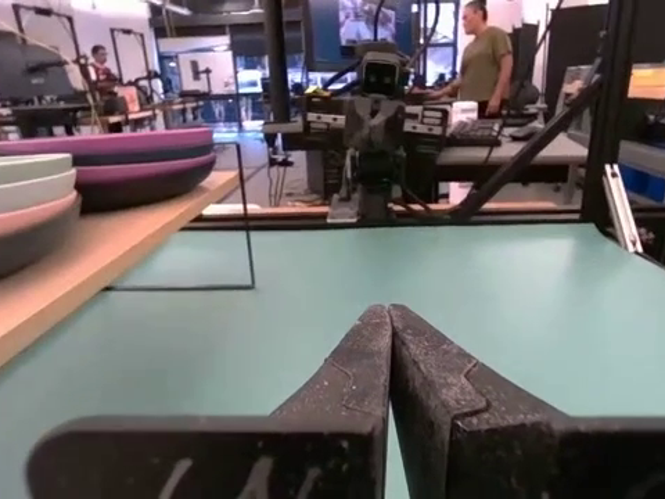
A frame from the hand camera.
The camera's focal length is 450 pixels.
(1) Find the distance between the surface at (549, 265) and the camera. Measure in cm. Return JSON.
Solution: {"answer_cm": 57.0}
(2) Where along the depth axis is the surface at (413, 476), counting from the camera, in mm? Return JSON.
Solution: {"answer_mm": 81}
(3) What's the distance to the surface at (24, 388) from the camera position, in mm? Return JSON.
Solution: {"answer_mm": 392}
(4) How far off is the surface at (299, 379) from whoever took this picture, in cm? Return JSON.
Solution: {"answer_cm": 38.0}
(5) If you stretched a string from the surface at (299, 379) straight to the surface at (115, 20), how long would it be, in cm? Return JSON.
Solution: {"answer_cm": 485.1}
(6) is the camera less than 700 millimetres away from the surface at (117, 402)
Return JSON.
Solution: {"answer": true}
